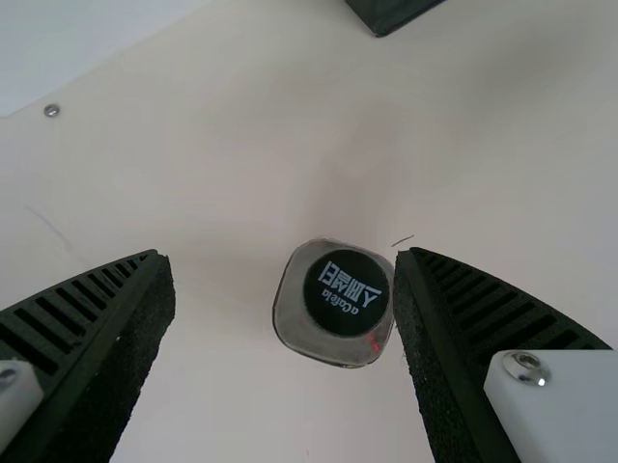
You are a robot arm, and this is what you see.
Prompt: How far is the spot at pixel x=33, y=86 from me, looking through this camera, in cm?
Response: Maybe 35.3 centimeters.

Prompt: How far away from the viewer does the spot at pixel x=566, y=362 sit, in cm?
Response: I'd say 6.7 centimeters.

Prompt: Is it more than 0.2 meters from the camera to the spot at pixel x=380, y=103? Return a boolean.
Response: true

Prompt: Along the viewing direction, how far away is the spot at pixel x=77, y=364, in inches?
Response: Roughly 2.9 inches.

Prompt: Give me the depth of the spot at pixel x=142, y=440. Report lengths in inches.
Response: Roughly 11.6 inches from the viewpoint.

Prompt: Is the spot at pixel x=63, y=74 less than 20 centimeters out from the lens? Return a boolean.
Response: false

